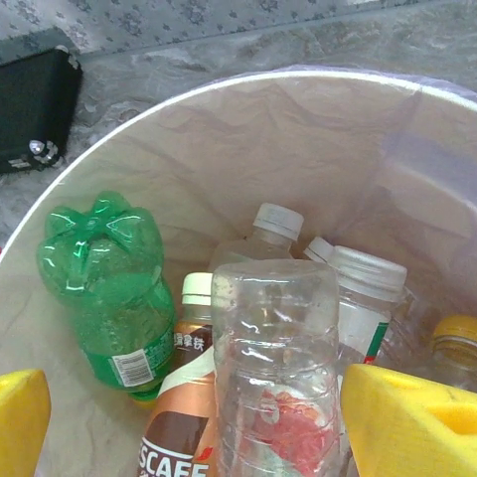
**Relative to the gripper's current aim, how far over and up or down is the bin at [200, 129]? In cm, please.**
0.4 cm to the right, 3.8 cm up

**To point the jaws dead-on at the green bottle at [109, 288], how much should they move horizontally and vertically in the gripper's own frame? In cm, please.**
3.9 cm to the left, 2.8 cm down

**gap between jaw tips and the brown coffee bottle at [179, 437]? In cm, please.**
approx. 10.9 cm

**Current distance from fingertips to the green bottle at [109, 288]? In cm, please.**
approx. 10.0 cm

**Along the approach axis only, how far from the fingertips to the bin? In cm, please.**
approx. 13.1 cm

